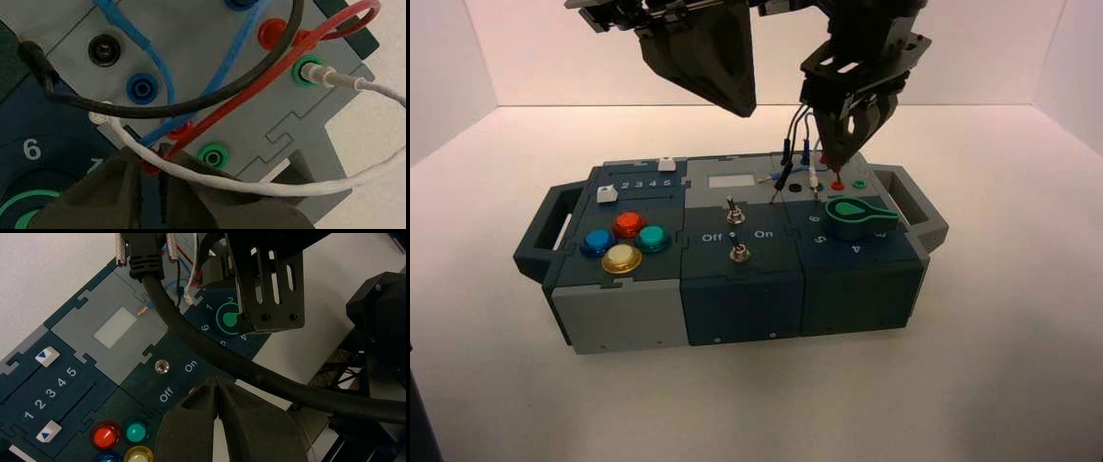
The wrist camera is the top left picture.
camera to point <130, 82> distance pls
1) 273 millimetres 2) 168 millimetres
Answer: 2)
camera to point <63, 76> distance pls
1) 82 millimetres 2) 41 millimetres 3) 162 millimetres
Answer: 3)
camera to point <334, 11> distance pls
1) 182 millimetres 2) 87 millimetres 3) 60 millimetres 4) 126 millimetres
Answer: 1)
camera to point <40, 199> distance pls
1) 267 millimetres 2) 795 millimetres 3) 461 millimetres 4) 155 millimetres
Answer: 4)
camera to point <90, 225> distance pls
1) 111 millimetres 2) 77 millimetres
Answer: 2)
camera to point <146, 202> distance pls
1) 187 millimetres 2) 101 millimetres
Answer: 1)
